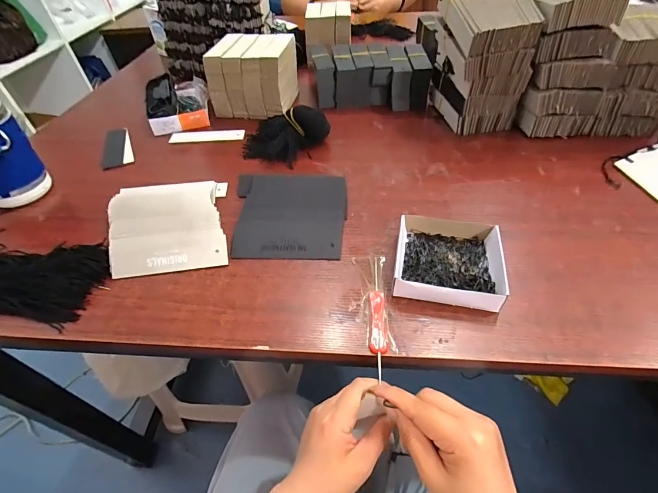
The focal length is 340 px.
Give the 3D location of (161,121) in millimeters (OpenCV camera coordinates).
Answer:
(-293, -219, 602)

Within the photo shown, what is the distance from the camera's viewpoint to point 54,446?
37.24 inches

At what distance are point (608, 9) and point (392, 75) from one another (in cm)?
29.5

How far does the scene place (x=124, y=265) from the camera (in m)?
0.384

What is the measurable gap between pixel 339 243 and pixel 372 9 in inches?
48.72

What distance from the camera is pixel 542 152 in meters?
0.528

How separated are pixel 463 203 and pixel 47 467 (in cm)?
121.4

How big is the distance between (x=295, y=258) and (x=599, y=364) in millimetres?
297

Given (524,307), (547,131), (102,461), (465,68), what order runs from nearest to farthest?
(524,307) → (465,68) → (547,131) → (102,461)

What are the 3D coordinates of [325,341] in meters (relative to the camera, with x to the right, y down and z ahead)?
(-0.003, 0.088, 0.316)

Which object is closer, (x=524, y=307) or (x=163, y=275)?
(x=524, y=307)

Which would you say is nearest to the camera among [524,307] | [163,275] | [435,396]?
[435,396]

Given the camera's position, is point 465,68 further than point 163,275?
Yes

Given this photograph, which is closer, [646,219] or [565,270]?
[565,270]

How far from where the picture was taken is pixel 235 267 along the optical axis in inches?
15.18

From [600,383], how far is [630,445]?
0.145 m

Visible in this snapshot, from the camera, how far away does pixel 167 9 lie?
71.1 cm

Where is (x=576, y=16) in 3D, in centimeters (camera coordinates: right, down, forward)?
(32.2, -30.0, 44.8)

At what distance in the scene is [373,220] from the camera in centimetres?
43.2

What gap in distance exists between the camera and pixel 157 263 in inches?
15.06

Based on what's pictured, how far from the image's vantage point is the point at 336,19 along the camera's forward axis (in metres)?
0.754

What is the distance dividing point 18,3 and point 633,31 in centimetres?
204.4

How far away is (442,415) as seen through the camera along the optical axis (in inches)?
9.16
